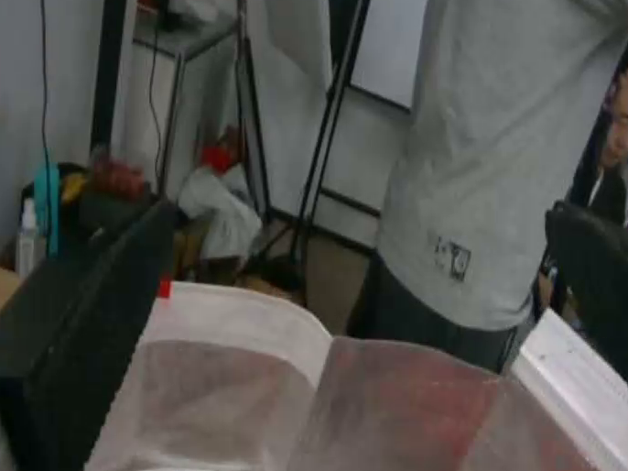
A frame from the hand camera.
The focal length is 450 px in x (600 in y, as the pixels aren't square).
Q: Check which of the surface at [494, 10] and the surface at [375, 69] is farther from the camera.
1. the surface at [494, 10]
2. the surface at [375, 69]
A: 2.
Q: Check which of the surface at [37, 180] and the surface at [286, 49] is farther from the camera.
1. the surface at [286, 49]
2. the surface at [37, 180]
A: 1.
Q: Check which of the surface at [221, 147] and the surface at [567, 164] is farther from the camera.
1. the surface at [221, 147]
2. the surface at [567, 164]
A: 1.
Q: What's the camera depth reading for the surface at [569, 398]?
1. 33.8 cm
2. 20.6 cm
A: 2.
